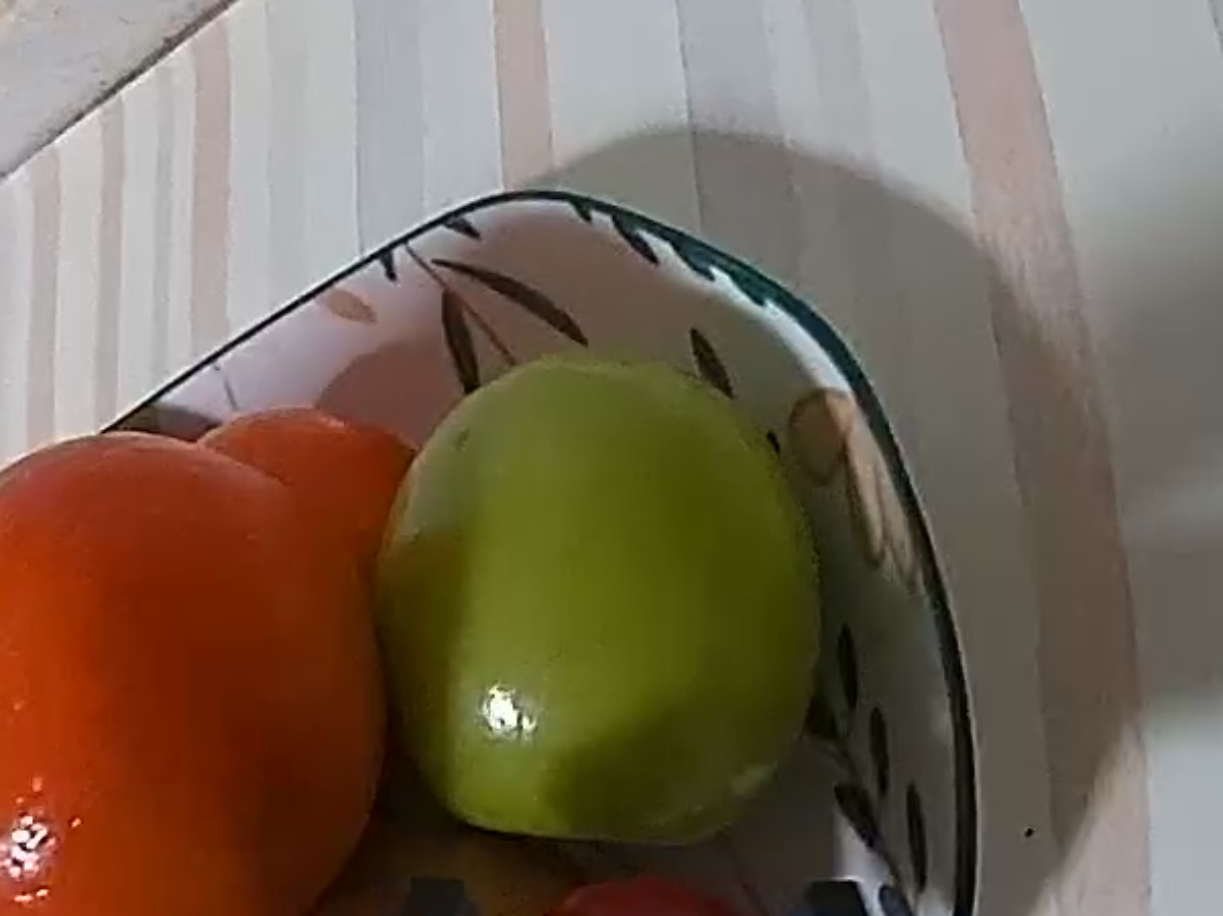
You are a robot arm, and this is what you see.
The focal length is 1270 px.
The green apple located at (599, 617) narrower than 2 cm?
No.

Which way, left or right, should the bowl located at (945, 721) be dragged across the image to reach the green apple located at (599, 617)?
Left.

